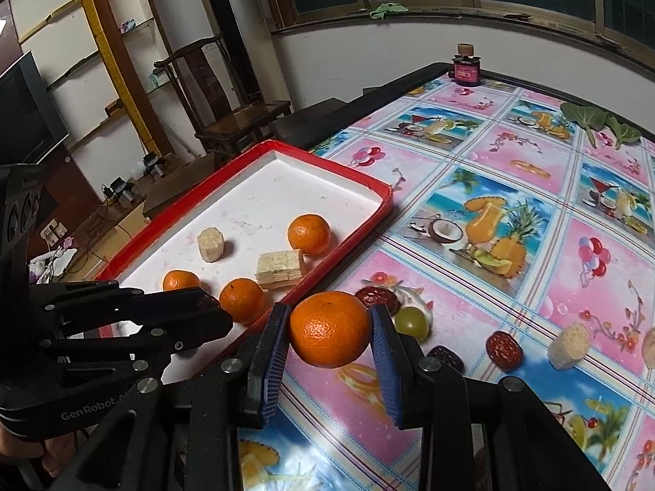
To bring the beige peeled chunk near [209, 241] toward the green grape near [409, 321], should the gripper drag it leftward in the image?
Answer: No
In a re-render with exponential distance fog, which would show weaker contrast, the beige peeled chunk or the orange near [329, 325]?
Answer: The beige peeled chunk
If I crop a thin strip at a time from the left side, which of the orange near [329, 325] or the beige peeled chunk stays in the picture longer?
Answer: The orange
